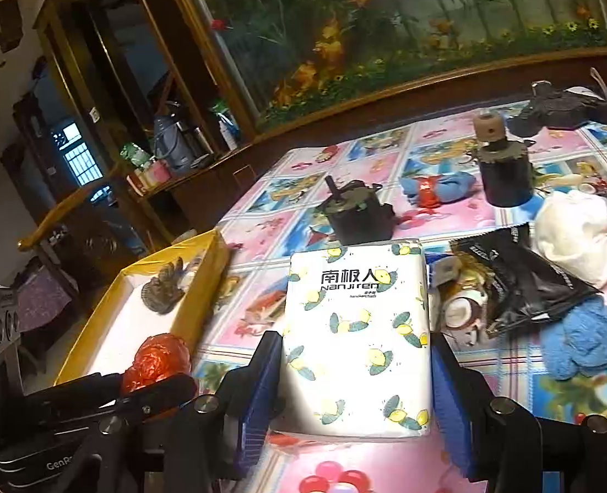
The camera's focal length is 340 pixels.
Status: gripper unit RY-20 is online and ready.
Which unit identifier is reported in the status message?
The reported unit identifier is RY-20.
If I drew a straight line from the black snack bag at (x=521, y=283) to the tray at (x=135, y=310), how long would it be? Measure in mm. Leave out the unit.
534
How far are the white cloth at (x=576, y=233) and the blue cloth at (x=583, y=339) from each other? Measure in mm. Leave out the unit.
90
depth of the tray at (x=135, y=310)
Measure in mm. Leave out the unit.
504
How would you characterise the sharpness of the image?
The image is somewhat soft, although the main objects remain recognisable.
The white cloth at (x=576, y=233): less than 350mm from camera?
yep
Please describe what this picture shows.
A two-jawed gripper is positioned around a white package with a lemon pattern, above a colourful table holding a yellow box, a black packet, dark motor-like parts and other assorted items.
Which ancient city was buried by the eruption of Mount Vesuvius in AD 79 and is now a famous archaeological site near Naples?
The city was Pompeii.
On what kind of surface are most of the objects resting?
A table with a colourful patterned covering.
